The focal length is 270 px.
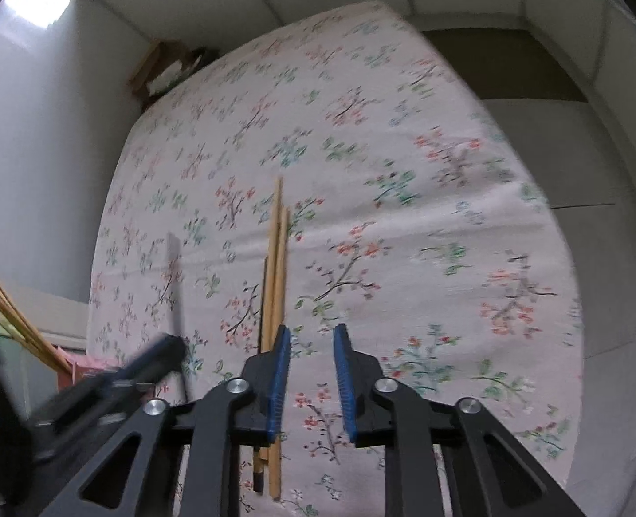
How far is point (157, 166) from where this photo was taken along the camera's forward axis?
346mm

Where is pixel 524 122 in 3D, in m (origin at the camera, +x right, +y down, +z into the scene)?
(0.482, -0.322, 0.442)

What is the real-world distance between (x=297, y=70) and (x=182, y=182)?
0.657 feet

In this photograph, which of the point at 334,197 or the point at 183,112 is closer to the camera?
the point at 334,197

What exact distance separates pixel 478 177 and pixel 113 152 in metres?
0.756

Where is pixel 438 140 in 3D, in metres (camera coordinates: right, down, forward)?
(0.096, -0.094, 0.187)

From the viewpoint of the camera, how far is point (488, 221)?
157 millimetres

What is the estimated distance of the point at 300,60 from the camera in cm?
28.4

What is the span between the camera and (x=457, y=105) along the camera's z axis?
0.187 m

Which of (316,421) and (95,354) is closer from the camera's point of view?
(316,421)

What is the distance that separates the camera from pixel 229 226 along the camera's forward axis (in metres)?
0.248

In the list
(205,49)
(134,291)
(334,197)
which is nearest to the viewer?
(334,197)

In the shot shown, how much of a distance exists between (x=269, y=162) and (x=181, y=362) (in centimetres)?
19.5

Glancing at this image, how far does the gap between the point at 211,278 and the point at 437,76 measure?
291mm

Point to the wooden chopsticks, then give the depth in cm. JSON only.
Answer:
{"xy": [278, 249], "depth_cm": 21.8}

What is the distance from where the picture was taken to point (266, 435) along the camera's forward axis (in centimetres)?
6.2

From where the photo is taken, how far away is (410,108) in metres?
0.205

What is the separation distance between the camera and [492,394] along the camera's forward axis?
12.5 centimetres
